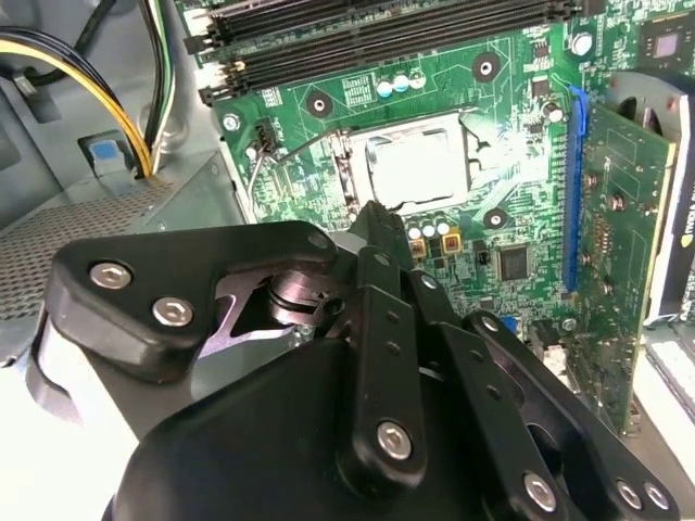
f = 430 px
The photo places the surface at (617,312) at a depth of 7.1 inches.
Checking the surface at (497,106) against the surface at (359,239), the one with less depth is the surface at (359,239).
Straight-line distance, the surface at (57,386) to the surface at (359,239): 3.5 inches.
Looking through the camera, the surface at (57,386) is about 3.2 inches away.
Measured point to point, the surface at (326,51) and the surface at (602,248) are 5.8 inches apart.
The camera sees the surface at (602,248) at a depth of 7.3 inches.
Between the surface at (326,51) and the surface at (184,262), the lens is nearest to the surface at (184,262).
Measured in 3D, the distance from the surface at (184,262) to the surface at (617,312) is 7.0 inches.
